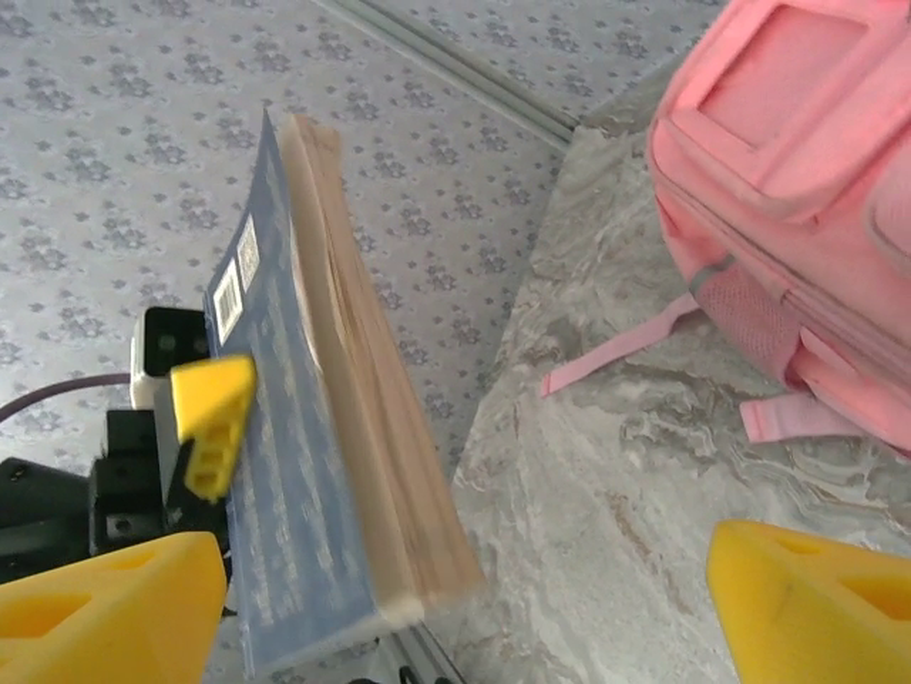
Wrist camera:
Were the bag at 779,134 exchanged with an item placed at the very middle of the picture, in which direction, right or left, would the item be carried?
right
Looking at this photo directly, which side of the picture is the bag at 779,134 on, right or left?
right
